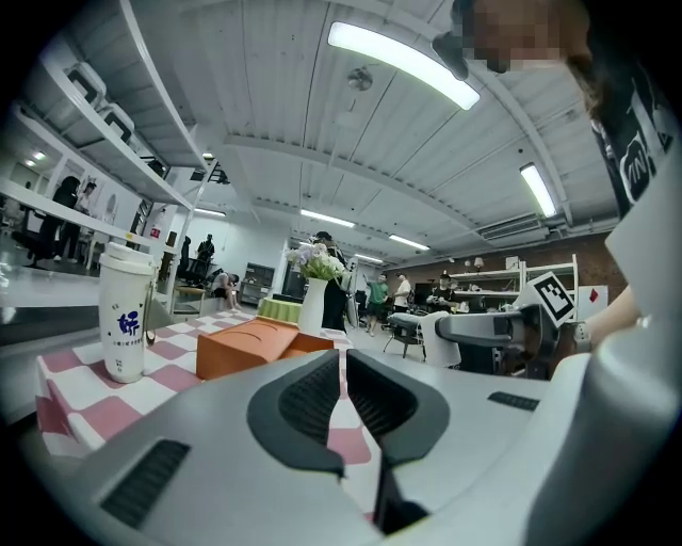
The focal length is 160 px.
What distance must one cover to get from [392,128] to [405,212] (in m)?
1.973

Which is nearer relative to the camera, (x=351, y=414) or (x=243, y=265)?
(x=351, y=414)

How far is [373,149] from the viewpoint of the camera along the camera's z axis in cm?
190.7

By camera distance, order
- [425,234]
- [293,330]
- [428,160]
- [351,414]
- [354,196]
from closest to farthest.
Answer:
[351,414] → [293,330] → [428,160] → [354,196] → [425,234]

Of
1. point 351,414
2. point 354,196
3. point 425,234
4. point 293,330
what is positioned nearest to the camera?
point 351,414

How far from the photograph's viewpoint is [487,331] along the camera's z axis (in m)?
0.127

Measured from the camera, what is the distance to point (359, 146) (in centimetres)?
189.6

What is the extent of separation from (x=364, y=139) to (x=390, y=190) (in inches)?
37.10

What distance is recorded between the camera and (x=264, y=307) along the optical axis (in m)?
1.779

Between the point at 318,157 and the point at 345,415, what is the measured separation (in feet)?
8.790

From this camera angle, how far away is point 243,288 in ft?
14.086

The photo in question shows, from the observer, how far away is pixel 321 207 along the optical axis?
3.777 m

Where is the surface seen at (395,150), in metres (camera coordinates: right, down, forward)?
(0.742, -1.646, 1.831)

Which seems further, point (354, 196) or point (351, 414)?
point (354, 196)

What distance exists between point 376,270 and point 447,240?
2.116m

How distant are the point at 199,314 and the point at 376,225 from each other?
13.391 feet

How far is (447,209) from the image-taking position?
8.740 ft

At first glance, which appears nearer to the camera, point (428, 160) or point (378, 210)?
point (428, 160)

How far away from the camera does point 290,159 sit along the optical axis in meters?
2.310

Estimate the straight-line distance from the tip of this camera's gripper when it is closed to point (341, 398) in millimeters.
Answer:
247

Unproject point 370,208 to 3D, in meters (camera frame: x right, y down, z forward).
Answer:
(0.644, -1.406, 3.415)

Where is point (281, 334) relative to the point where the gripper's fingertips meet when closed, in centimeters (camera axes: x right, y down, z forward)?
(-15.9, 10.6, 27.0)

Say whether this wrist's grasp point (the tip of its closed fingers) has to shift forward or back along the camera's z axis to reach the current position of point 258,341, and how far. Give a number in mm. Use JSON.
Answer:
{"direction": "forward", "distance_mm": 186}

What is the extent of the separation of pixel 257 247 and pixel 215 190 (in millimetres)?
1996

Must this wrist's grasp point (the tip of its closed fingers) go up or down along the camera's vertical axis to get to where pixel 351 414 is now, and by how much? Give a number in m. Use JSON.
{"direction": "down", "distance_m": 0.187}

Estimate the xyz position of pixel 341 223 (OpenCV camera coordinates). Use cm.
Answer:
(0.5, -105.4, 343.0)

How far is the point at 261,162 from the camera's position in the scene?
240.5 centimetres
